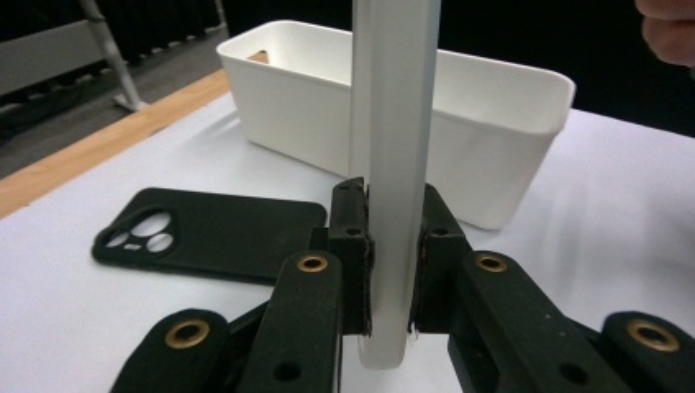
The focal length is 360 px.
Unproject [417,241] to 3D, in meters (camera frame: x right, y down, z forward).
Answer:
(0.016, 0.010, 0.078)

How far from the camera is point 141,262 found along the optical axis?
244 mm

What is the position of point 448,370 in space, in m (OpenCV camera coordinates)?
(0.058, 0.099, 0.200)

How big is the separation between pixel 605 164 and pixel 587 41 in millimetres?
492

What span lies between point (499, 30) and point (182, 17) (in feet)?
6.666

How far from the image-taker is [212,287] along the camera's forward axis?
24.0cm

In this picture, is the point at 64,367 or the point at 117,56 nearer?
the point at 64,367

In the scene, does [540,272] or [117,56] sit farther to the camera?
[117,56]

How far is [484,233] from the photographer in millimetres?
273

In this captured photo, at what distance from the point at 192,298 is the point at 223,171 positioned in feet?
0.442

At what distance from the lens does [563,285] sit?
0.240 metres

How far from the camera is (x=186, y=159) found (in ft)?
1.131

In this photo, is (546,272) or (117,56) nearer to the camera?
(546,272)

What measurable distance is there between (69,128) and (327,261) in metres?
1.912

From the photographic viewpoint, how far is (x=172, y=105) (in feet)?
1.518

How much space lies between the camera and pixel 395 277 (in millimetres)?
79

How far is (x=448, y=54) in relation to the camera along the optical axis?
0.298 meters

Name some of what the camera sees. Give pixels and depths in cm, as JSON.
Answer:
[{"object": "white rectangular bin", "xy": [459, 138], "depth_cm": 23.0}, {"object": "black phone case", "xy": [213, 234], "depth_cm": 26.1}]
